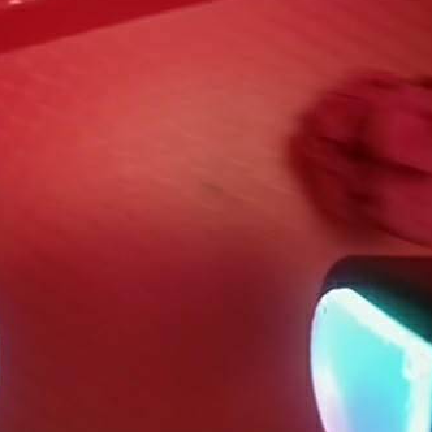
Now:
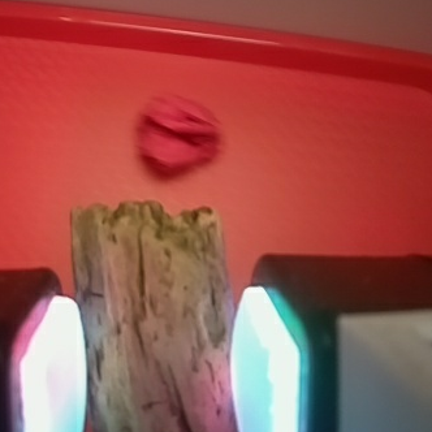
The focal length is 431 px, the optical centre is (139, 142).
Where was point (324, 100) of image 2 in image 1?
out of view
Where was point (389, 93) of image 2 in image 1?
out of view
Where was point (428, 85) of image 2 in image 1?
out of view
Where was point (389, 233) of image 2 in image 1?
out of view
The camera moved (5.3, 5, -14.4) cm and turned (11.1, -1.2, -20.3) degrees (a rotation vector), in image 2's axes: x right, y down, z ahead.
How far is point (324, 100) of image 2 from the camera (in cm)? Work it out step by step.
Same point in image 1: out of view, so can't triangulate
Depth by eye ≈ 31.1 cm
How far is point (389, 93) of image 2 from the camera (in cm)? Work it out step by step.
Same point in image 1: out of view, so can't triangulate
Depth by eye ≈ 31.4 cm
